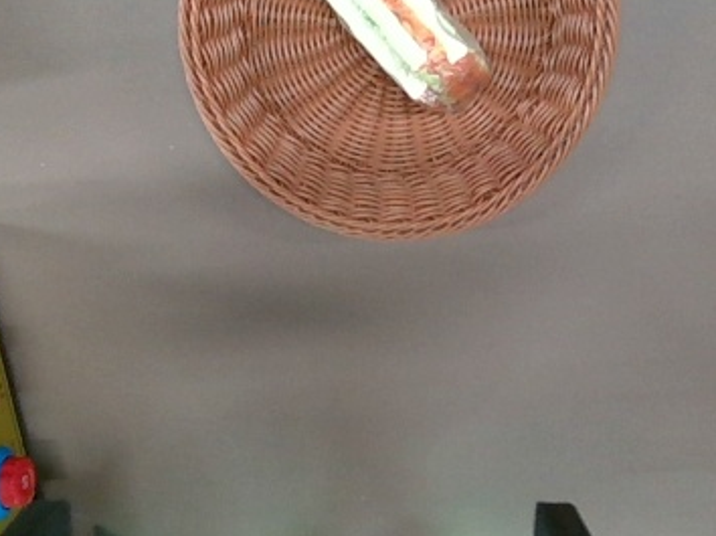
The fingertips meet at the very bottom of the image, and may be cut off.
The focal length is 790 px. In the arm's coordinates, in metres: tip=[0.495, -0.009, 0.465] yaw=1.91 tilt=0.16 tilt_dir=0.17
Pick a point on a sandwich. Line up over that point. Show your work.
Sandwich: pixel (397, 11)
Where the gripper would land: (362, 141)
Error right in the image ≈ 0.024 m
Error up in the image ≈ 0.095 m
Image right, in the arm's axes = (cos(yaw), sin(yaw)) = (cos(1.91), sin(1.91)) = (-0.333, 0.943)
Image up, in the arm's axes = (-sin(yaw), cos(yaw)) = (-0.943, -0.333)
Move = error right · image right + error up · image up = 0.024 · (-0.333, 0.943) + 0.095 · (-0.943, -0.333) = (-0.098, -0.009) m
Target = tip + move = (0.495, -0.009) + (-0.098, -0.009) = (0.397, -0.018) m
Distance to move = √((-0.098)² + (-0.009)²) = 0.098 m
Lined up before moving (within 0.02 m)? 0.098 ≥ 0.02, so no
